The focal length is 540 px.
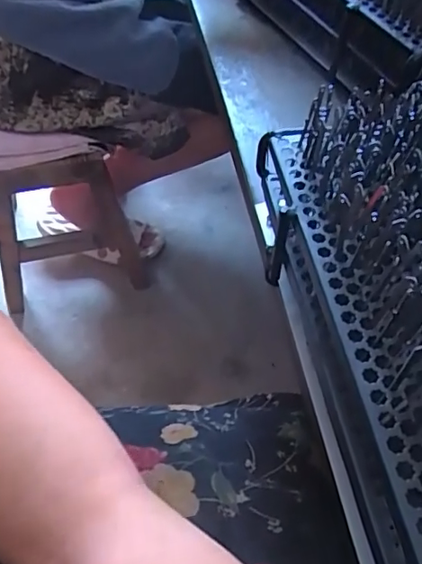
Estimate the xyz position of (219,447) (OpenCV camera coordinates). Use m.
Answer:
(0.006, 0.113, 0.372)

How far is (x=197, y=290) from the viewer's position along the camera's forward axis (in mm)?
1060

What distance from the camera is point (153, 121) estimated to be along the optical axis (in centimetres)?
77.9

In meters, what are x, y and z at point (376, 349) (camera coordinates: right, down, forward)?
(0.087, 0.035, 0.280)

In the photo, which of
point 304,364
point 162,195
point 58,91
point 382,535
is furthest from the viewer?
point 162,195

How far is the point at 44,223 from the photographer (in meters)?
1.048

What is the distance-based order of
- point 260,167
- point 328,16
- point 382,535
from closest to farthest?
1. point 382,535
2. point 260,167
3. point 328,16

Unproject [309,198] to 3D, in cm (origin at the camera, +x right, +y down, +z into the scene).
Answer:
(6.5, -5.4, 35.0)

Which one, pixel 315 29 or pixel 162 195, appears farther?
pixel 162 195

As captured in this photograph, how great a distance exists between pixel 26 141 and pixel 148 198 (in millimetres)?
418

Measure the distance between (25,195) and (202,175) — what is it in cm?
39.7

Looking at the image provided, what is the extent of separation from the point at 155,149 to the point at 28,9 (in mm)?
247

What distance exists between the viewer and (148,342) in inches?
41.17

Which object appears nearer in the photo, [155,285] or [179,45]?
[179,45]

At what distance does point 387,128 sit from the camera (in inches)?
13.10

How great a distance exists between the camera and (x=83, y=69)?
0.717 meters

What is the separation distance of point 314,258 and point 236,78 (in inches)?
12.29

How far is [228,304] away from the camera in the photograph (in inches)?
41.64

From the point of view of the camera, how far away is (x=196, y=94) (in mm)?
779

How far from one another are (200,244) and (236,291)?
4.68 inches

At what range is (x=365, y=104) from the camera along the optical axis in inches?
13.70

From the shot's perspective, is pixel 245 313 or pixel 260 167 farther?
pixel 245 313

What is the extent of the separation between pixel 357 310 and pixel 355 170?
82mm
